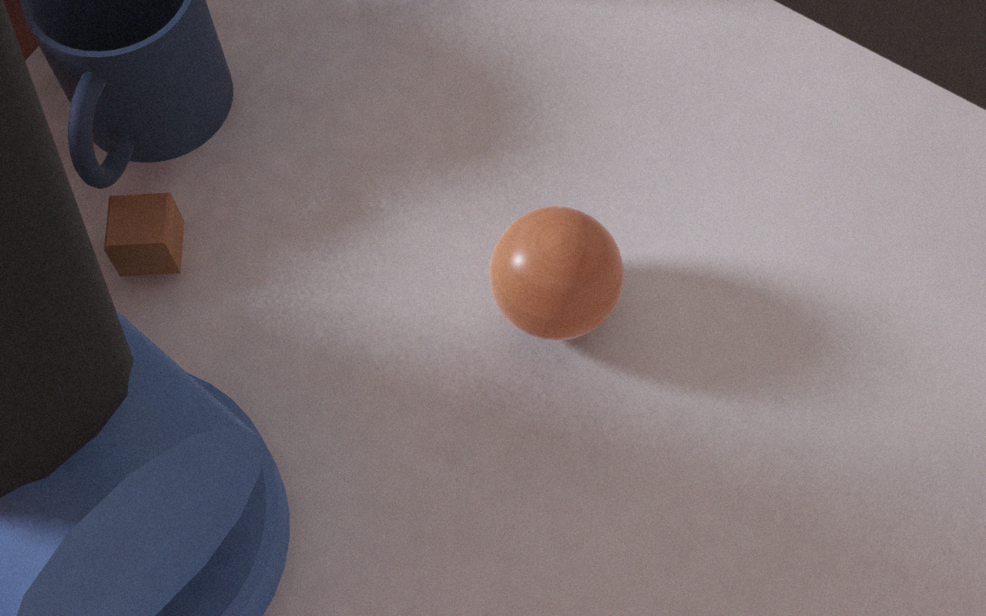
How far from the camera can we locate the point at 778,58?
2.002 ft

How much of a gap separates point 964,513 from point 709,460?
0.343ft

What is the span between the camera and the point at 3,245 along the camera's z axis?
27.3 centimetres

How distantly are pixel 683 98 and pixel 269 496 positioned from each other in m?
0.276

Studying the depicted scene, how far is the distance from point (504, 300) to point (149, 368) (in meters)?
0.171

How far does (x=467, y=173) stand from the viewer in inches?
22.99

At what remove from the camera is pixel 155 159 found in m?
0.588

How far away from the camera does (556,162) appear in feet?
1.923

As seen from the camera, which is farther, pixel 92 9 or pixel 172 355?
pixel 92 9

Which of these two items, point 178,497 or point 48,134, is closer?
point 48,134

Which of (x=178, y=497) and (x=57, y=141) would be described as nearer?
(x=178, y=497)

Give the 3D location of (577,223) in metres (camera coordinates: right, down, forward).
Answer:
(0.034, -0.034, 0.509)

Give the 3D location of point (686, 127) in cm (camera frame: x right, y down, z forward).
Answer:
(9.2, -8.6, 59.3)

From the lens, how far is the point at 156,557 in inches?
15.74

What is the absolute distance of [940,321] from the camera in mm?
546

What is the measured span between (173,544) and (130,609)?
2.8 centimetres

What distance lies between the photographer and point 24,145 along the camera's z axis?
10.54 inches
